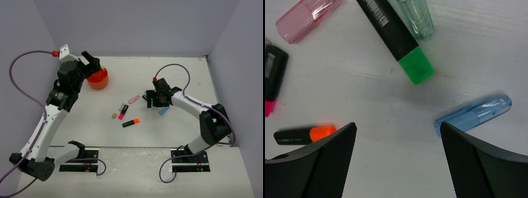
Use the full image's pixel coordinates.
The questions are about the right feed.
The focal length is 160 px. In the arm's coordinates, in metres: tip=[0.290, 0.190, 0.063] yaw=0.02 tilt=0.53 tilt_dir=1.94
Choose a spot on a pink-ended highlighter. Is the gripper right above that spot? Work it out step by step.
Pink-ended highlighter: at (271, 78)
Going straight down, the gripper lands at: (407, 101)
Gap right in the picture ≈ -0.172 m
Gap up in the picture ≈ 0.024 m
Picture right, in the arm's axes = (cos(yaw), sin(yaw)) = (cos(0.02), sin(0.02)) = (1.000, 0.020)
Picture up, in the arm's axes = (-sin(yaw), cos(yaw)) = (-0.020, 1.000)
Move = gap right × picture right + gap up × picture up = -0.172 × (1.000, 0.020) + 0.024 × (-0.020, 1.000) = (-0.172, 0.021) m
New position = tip + move = (0.290, 0.190) + (-0.172, 0.021) = (0.118, 0.211) m
Length of the move = √((-0.172)² + 0.021²) = 0.173 m
Lined up (within 0.02 m)? 0.173 ≥ 0.02, so no
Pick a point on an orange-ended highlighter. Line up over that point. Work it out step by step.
Orange-ended highlighter: at (304, 135)
Going straight down, the gripper lands at: (407, 101)
Gap right in the picture ≈ -0.145 m
Gap up in the picture ≈ -0.056 m
Picture right, in the arm's axes = (cos(yaw), sin(yaw)) = (cos(0.02), sin(0.02)) = (1.000, 0.020)
Picture up, in the arm's axes = (-sin(yaw), cos(yaw)) = (-0.020, 1.000)
Move = gap right × picture right + gap up × picture up = -0.145 × (1.000, 0.020) + (-0.056) × (-0.020, 1.000) = (-0.144, -0.059) m
New position = tip + move = (0.290, 0.190) + (-0.144, -0.059) = (0.146, 0.131) m
Length of the move = √((-0.144)² + (-0.059)²) = 0.156 m
Lined up before moving (within 0.02 m)? 0.156 ≥ 0.02, so no
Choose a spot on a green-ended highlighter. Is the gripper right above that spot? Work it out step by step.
Green-ended highlighter: at (396, 39)
Going straight down, the gripper lands at: (407, 101)
Gap right in the picture ≈ -0.008 m
Gap up in the picture ≈ 0.070 m
Picture right, in the arm's axes = (cos(yaw), sin(yaw)) = (cos(0.02), sin(0.02)) = (1.000, 0.020)
Picture up, in the arm's axes = (-sin(yaw), cos(yaw)) = (-0.020, 1.000)
Move = gap right × picture right + gap up × picture up = -0.008 × (1.000, 0.020) + 0.070 × (-0.020, 1.000) = (-0.009, 0.070) m
New position = tip + move = (0.290, 0.190) + (-0.009, 0.070) = (0.281, 0.260) m
Length of the move = √((-0.009)² + 0.070²) = 0.071 m
Lined up (within 0.02 m)? 0.071 ≥ 0.02, so no
